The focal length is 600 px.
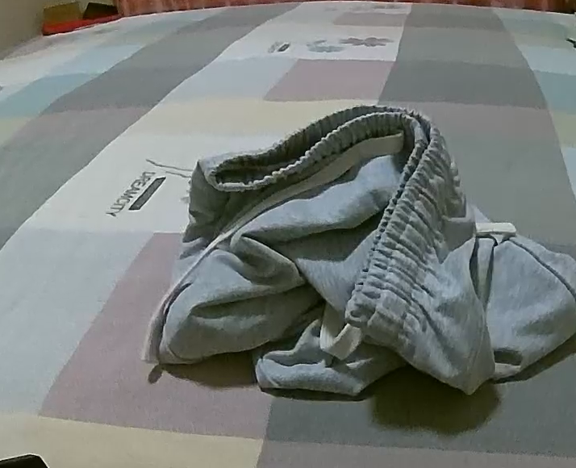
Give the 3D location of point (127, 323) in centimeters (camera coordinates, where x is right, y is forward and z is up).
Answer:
(-12.6, 46.1, -6.5)

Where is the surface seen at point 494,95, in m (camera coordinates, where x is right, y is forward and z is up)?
(0.290, 0.838, 0.211)

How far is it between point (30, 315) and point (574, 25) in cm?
150.0

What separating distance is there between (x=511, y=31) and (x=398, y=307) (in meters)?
1.190

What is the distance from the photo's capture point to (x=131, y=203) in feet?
2.080

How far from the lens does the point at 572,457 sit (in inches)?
12.10

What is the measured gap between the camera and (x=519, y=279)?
39.2 cm

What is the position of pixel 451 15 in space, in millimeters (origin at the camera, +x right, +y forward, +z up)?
(393, 1470, 580)

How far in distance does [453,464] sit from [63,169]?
618 millimetres

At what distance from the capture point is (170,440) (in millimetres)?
356

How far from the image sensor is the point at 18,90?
1174mm

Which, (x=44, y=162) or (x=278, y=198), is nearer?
(x=278, y=198)

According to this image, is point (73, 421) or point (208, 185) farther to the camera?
point (208, 185)

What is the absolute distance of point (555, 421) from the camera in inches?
13.09

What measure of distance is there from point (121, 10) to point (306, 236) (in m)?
2.850

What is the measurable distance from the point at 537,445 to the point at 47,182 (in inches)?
24.95

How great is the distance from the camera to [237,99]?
2.916ft

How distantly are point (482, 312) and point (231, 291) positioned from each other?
6.02 inches

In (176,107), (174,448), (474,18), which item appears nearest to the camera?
(174,448)

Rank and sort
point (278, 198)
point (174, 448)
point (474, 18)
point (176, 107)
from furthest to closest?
point (474, 18) → point (176, 107) → point (278, 198) → point (174, 448)

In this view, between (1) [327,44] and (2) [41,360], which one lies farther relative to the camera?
(1) [327,44]

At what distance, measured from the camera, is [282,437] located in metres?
0.348

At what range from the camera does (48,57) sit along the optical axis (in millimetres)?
1431
